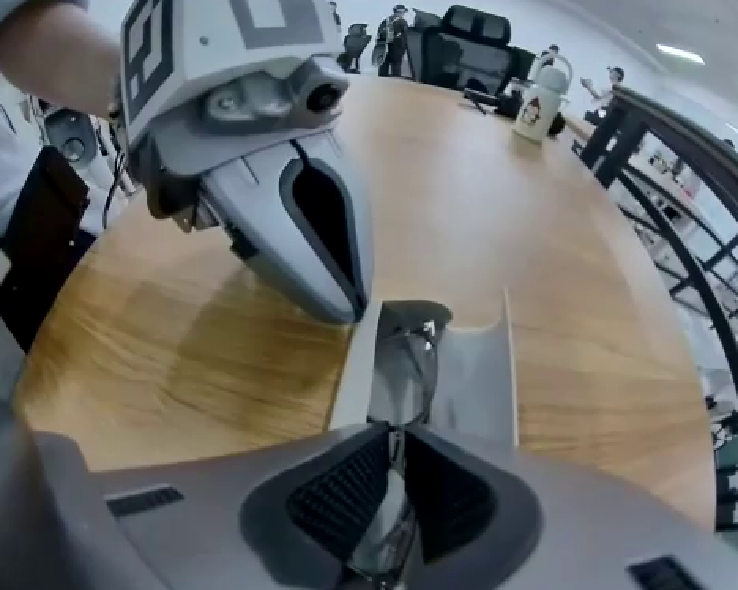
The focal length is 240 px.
Give the depth of point <421, 309> relative to the camera.
(a) 15.0 cm (b) 59.8 cm (c) 119.1 cm (d) 30.0 cm
a
What's the 3D distance point <213, 420> to point <368, 238>?
(a) 14.8 cm (b) 25.7 cm
a
I'd like to know how much farther point <500, 317> is than point <213, 420> from where the camera is.
(a) 4.8 cm (b) 7.3 cm (c) 16.8 cm (d) 11.1 cm
a
Which one is closer to the lens, point <458, 368> or point <406, 280>, in this image?
(a) point <458, 368> (b) point <406, 280>
a
What is the distance between point <617, 368> and point <500, 317>, measured point to point?
(a) 6.3 cm (b) 19.6 cm (c) 9.2 cm (d) 13.5 cm
d
For this image, determine the depth of point <617, 368>.
(a) 14.4 cm (b) 27.3 cm
a
